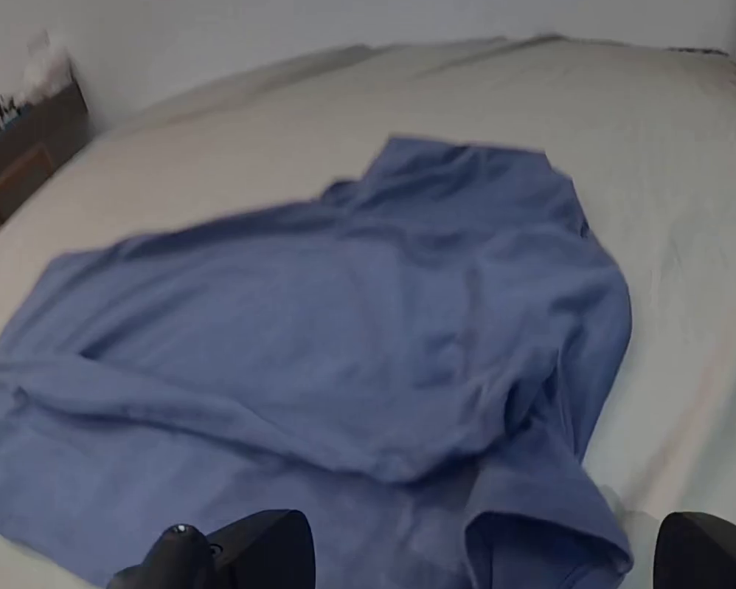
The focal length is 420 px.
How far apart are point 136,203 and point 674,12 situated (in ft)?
4.199

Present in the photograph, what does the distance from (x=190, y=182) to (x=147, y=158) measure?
0.988 ft

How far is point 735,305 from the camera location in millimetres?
197

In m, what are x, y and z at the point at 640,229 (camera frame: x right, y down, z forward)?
(0.206, -0.056, 0.273)

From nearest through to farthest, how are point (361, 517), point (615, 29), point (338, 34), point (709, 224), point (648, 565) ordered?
1. point (648, 565)
2. point (361, 517)
3. point (709, 224)
4. point (615, 29)
5. point (338, 34)

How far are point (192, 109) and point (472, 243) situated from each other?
1008mm

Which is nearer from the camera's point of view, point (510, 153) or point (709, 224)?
point (709, 224)

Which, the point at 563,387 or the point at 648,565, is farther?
the point at 563,387

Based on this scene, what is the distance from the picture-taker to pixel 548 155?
388 millimetres

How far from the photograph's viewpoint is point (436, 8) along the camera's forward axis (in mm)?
965

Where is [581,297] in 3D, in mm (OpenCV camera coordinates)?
(127, 1, 229)

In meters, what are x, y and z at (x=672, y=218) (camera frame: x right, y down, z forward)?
(0.242, -0.069, 0.276)

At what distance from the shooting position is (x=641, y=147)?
37.3 cm

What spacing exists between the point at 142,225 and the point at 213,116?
1.551ft

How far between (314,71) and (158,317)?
808 mm

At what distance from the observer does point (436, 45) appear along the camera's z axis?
3.126 feet

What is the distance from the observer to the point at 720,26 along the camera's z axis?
703 mm

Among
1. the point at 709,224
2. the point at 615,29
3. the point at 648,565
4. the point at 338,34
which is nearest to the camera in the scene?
the point at 648,565

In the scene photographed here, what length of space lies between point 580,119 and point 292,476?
497 millimetres

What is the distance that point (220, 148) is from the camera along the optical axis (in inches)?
25.33

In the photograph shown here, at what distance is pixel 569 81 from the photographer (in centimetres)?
58.2

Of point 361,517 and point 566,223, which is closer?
point 361,517

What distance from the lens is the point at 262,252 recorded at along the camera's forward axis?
0.330 m
